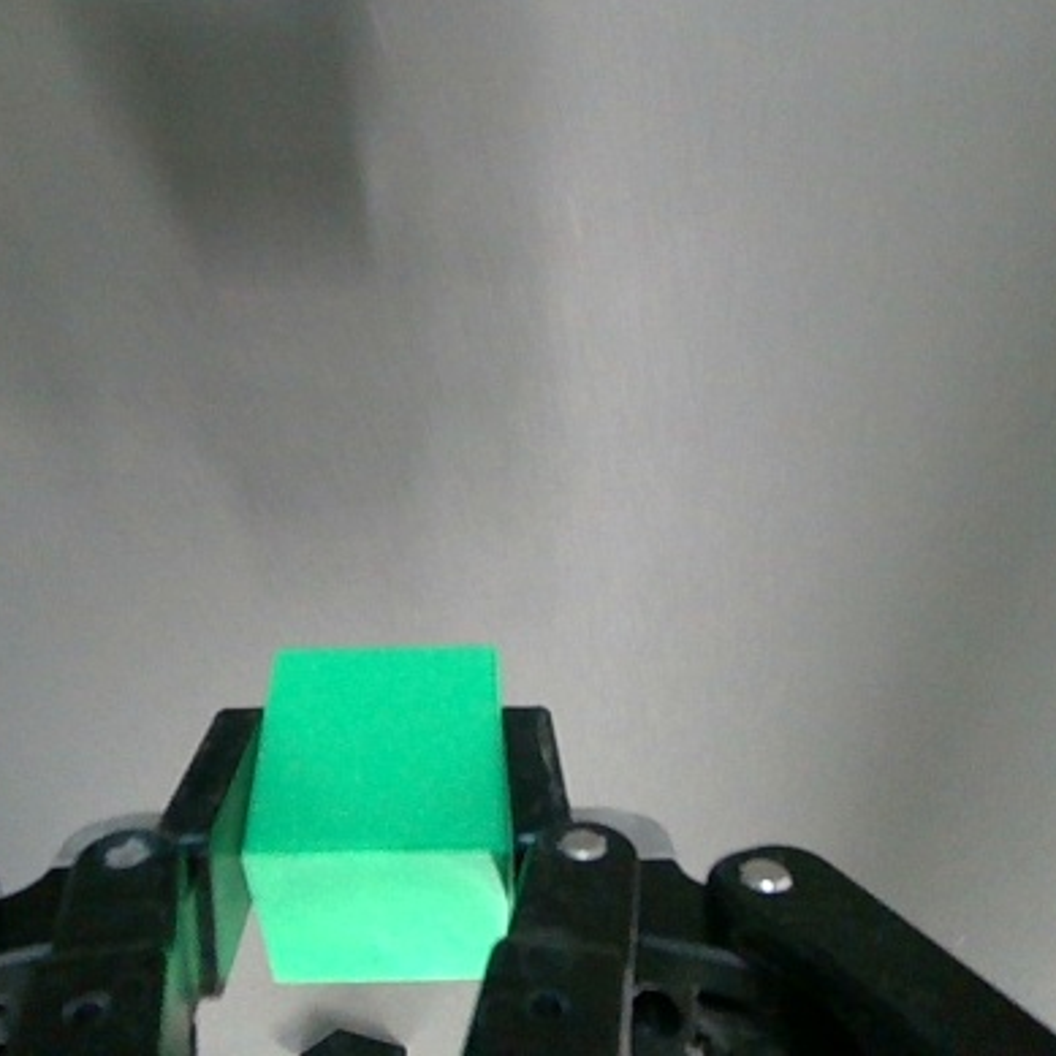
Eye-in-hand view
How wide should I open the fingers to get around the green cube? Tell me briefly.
Best guess: 32 mm.

